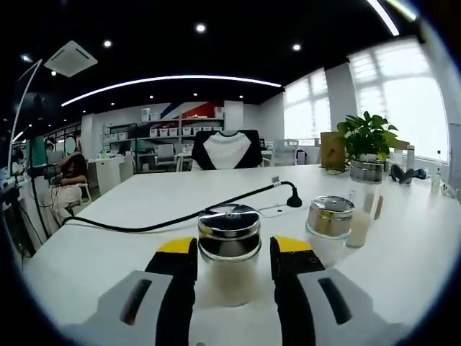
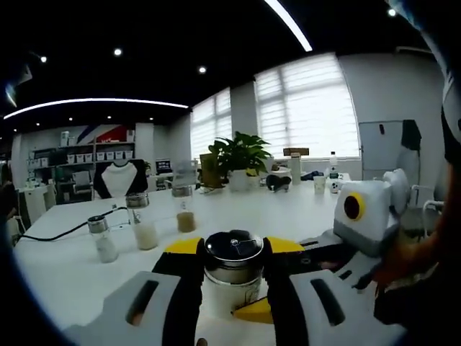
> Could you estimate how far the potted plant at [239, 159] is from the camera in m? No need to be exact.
~0.9 m
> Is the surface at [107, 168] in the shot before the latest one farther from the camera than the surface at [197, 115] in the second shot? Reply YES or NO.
NO
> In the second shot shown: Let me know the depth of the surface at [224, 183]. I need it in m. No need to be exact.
~1.1 m
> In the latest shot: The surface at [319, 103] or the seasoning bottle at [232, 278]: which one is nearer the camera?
the seasoning bottle at [232, 278]
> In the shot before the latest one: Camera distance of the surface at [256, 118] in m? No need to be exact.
~5.1 m
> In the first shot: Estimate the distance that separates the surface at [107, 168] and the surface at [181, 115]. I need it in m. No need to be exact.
~3.1 m
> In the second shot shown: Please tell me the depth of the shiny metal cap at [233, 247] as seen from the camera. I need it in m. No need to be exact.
~0.1 m
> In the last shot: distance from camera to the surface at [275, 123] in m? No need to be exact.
~2.4 m
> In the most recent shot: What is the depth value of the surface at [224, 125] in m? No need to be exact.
~3.3 m
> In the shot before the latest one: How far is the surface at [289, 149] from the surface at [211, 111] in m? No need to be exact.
~3.4 m
